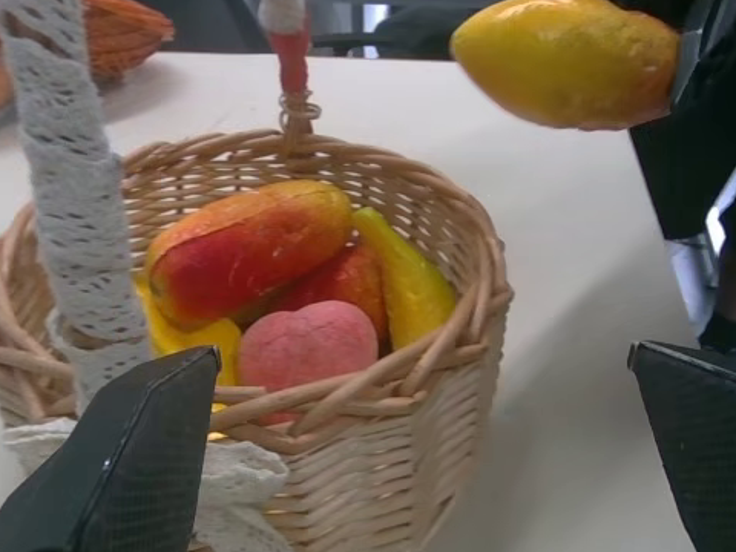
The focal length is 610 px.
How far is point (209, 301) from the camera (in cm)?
24.9
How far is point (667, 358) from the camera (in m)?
0.090
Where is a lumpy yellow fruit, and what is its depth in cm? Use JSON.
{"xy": [569, 60], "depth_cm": 20.5}
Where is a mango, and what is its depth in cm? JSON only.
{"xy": [246, 244], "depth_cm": 24.7}
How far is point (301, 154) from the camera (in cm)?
30.0
